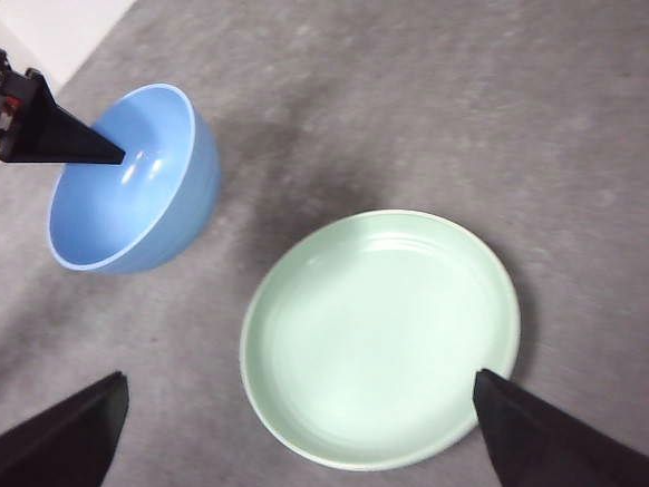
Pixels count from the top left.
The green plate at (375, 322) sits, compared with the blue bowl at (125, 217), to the right in the photo.
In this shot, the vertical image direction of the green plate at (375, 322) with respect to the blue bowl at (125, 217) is down.
